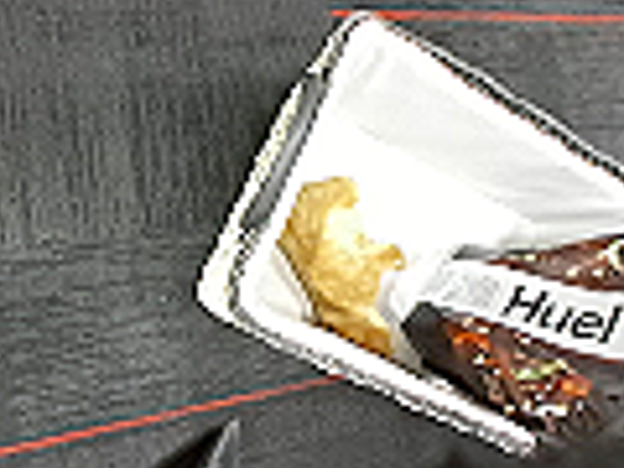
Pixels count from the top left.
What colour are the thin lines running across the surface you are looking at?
Red or orange-red.
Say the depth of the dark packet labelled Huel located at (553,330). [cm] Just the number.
41.0
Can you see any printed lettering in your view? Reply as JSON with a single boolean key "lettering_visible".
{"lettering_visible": true}
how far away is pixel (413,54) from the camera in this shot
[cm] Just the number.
40.7
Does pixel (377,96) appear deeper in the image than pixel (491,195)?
no
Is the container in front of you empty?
No, there are things inside it.
